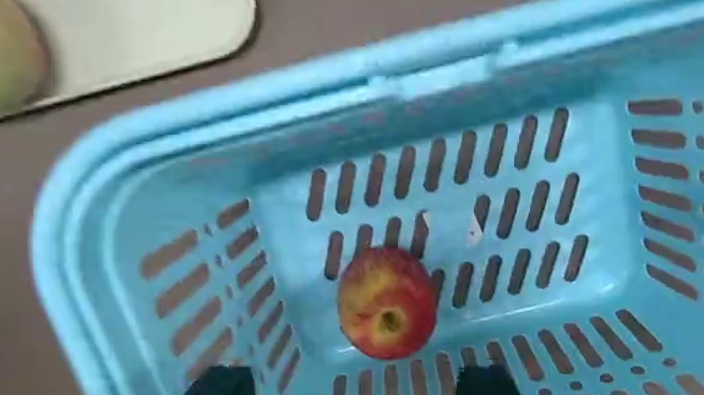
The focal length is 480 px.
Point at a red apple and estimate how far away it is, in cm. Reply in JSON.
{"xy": [386, 302], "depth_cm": 29.7}
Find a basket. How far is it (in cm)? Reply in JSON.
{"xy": [141, 174], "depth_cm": 17.3}
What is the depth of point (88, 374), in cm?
17.7
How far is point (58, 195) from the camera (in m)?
0.160
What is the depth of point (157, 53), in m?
0.316
